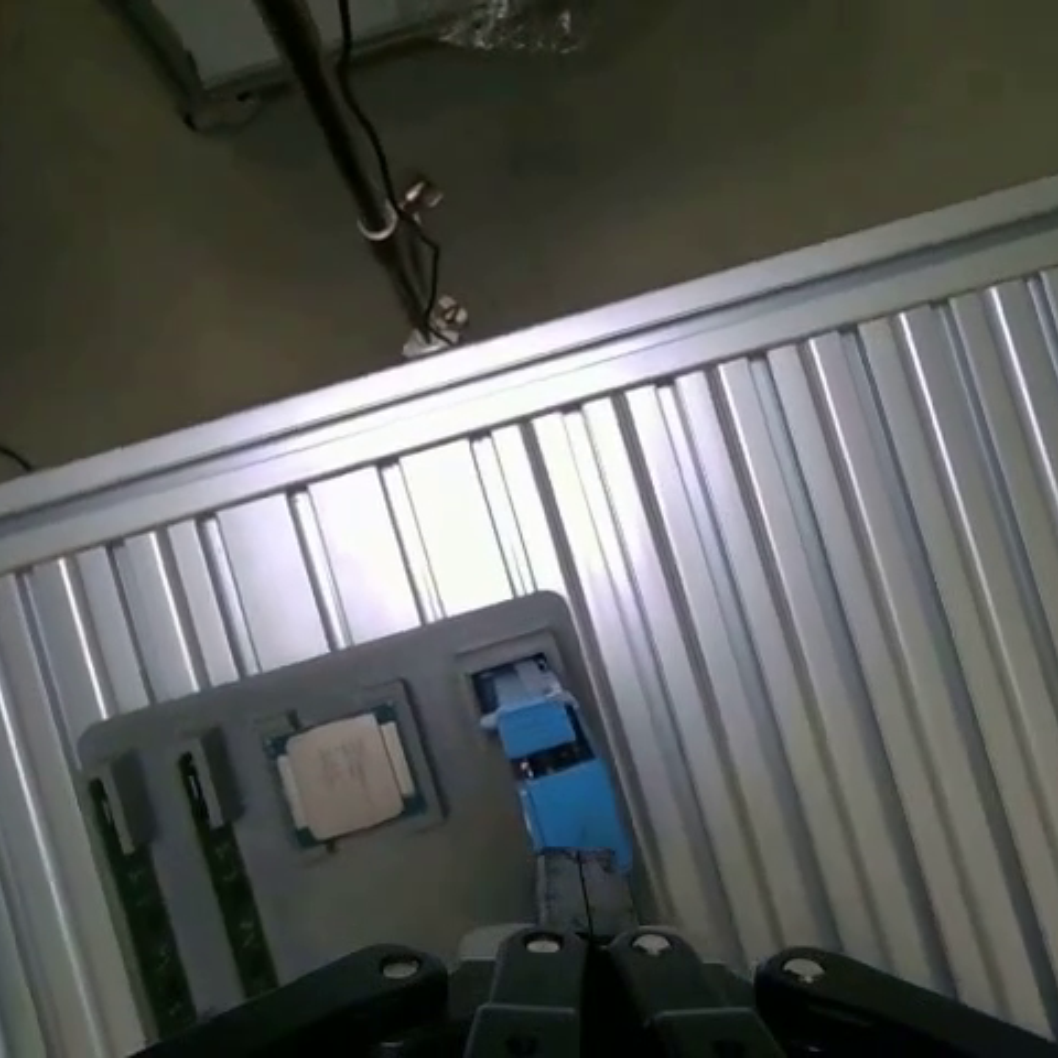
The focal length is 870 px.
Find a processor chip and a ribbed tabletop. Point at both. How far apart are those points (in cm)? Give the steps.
Processor chip: at (342, 779), depth ≈ 33.1 cm
Ribbed tabletop: at (907, 571), depth ≈ 35.4 cm
Difference in the image plane ≈ 24.0 cm
Depth difference = 35.4 - 33.1 = 2.3 cm
Total distance = √(difference in the image plane² + depth difference²) = √(24.0² + 2.3²) = 24.1 cm
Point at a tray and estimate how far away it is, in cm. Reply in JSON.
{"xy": [466, 640], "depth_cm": 34.8}
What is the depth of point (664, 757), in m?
0.352
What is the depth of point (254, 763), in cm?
34.4
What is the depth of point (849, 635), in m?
0.355
